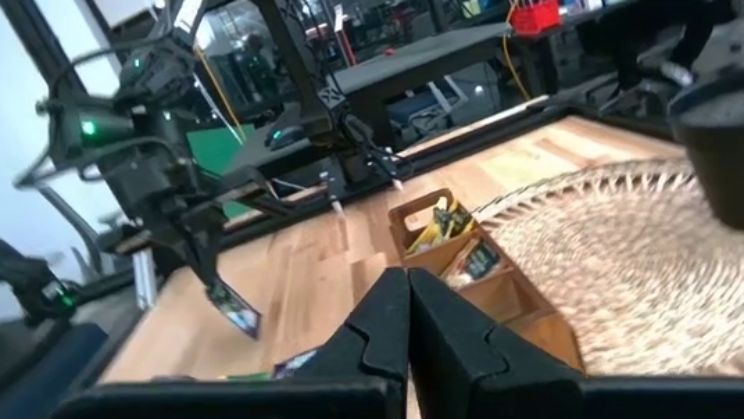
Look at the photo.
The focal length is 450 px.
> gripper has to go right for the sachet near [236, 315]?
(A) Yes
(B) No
(B) No
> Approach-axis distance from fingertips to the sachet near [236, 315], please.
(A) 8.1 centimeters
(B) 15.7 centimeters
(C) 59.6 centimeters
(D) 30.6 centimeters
(D) 30.6 centimeters
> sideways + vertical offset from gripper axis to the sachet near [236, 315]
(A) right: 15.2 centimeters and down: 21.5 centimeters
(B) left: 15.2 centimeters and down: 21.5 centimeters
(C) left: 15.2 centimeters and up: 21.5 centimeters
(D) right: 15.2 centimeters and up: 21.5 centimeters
(B) left: 15.2 centimeters and down: 21.5 centimeters
